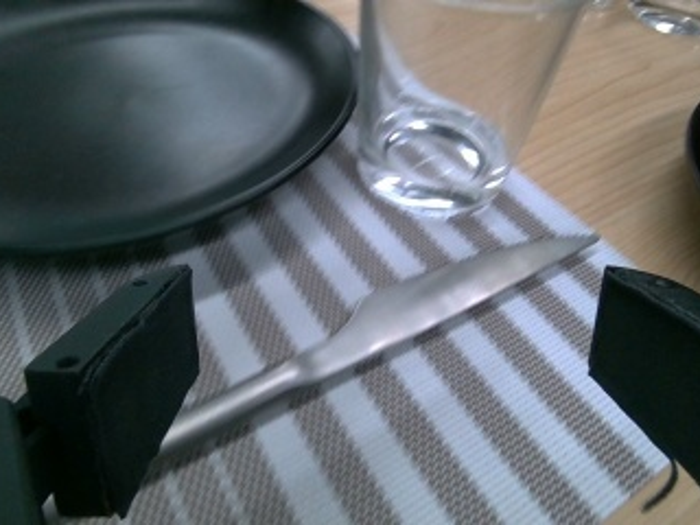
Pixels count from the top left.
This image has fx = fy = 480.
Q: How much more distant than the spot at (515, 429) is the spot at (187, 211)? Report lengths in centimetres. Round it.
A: ~4 cm
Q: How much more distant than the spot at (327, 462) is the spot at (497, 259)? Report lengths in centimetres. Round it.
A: ~5 cm
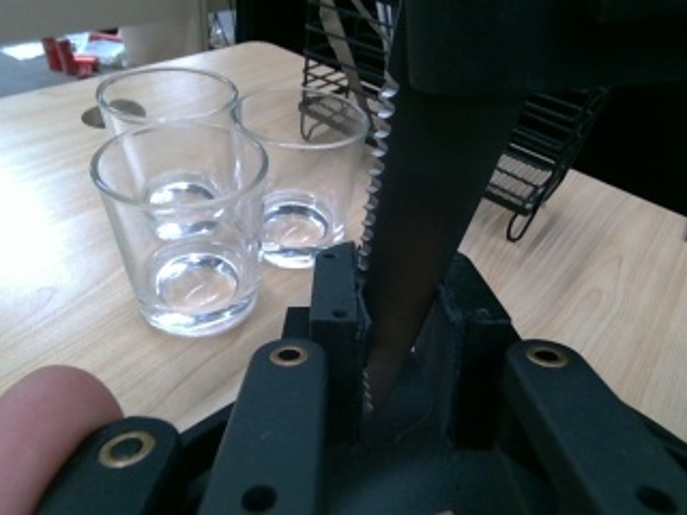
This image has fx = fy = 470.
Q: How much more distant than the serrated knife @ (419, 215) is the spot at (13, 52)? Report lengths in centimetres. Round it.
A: ~199 cm
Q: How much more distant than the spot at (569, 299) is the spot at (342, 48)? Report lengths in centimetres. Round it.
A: ~5 cm
